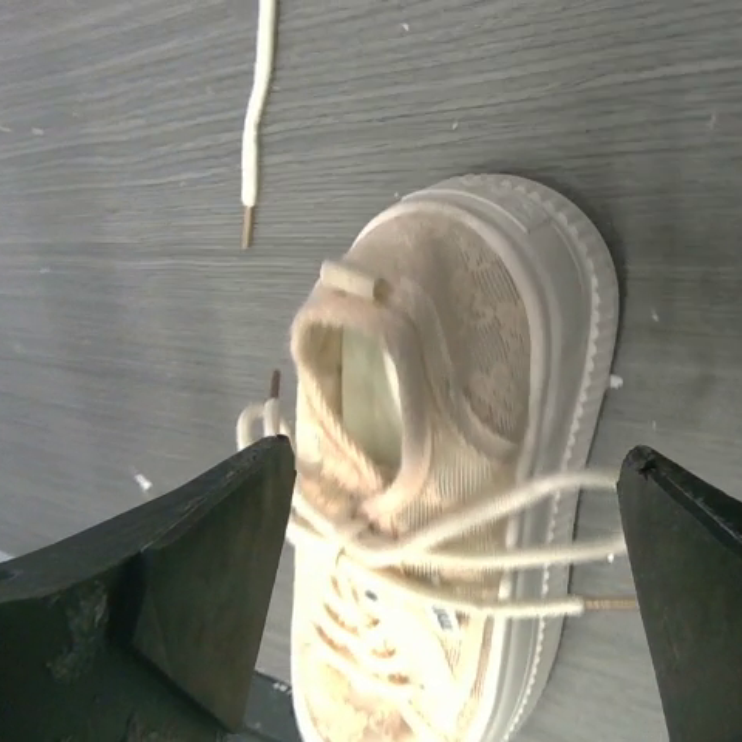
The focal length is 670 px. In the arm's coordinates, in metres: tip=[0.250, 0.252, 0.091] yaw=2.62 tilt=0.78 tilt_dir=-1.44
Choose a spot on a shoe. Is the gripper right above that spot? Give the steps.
Shoe: pixel (453, 325)
Where the gripper would land: (507, 425)
Gap right in the image ≈ -0.010 m
Gap up in the image ≈ 0.026 m
Image right, in the arm's axes = (cos(yaw), sin(yaw)) = (cos(2.62), sin(2.62)) = (-0.867, 0.498)
Image up, in the arm's axes = (-sin(yaw), cos(yaw)) = (-0.498, -0.867)
Move = gap right * image right + gap up * image up = -0.010 * (-0.867, 0.498) + 0.026 * (-0.498, -0.867) = (-0.004, -0.028) m
Target = tip + move = (0.250, 0.252) + (-0.004, -0.028) = (0.246, 0.224) m
Length of the move = sqrt((-0.004)^2 + (-0.028)^2) = 0.028 m
Lined up (within 0.02 m)? 0.028 >= 0.02, so no
